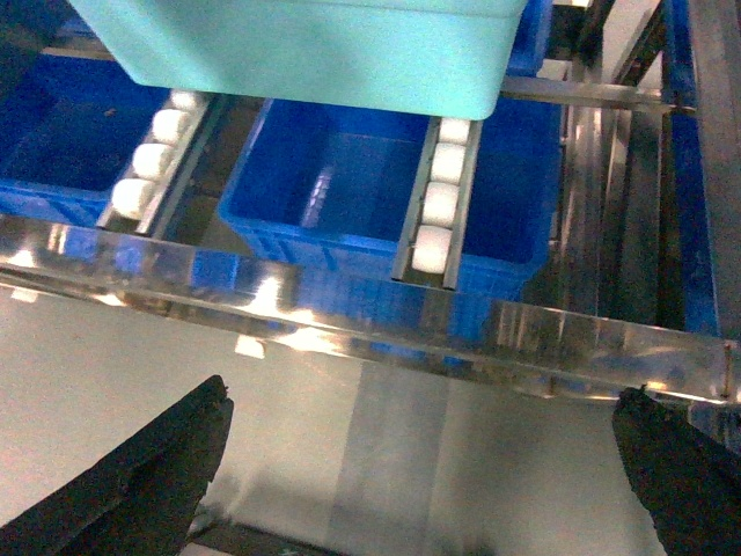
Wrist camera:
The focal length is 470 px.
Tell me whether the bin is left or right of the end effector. left
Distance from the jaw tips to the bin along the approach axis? 10.3 inches
